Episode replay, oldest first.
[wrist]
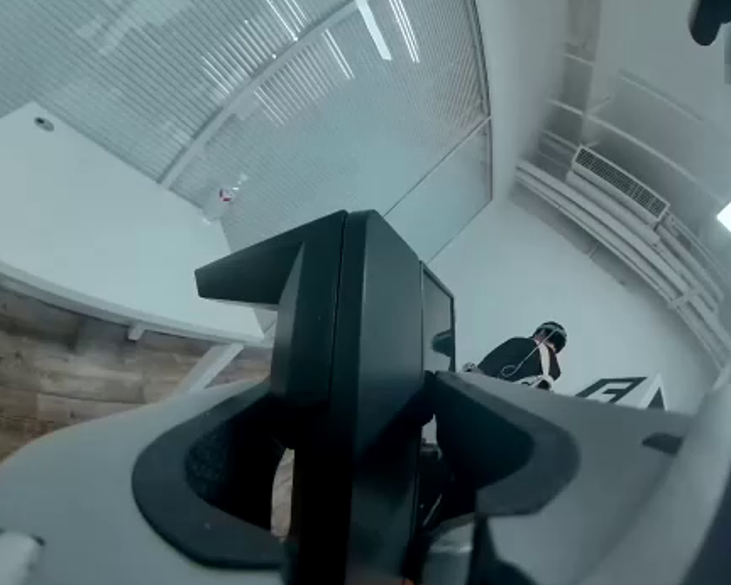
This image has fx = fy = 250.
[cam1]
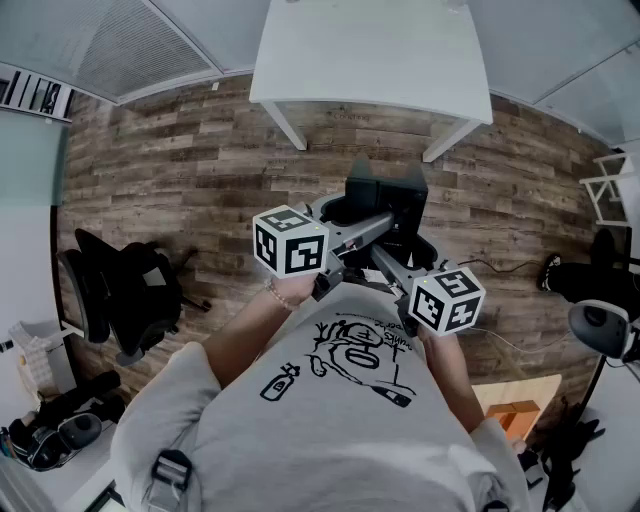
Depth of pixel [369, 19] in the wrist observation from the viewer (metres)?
Approximately 0.67 m

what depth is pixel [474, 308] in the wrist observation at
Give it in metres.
Approximately 2.46 m

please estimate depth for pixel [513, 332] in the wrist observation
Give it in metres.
Approximately 2.36 m

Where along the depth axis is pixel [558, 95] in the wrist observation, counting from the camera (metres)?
Approximately 1.80 m

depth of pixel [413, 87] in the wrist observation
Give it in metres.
Approximately 1.03 m

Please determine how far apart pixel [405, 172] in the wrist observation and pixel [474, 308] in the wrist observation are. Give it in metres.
Approximately 1.58 m

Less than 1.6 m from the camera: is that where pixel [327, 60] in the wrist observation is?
Yes

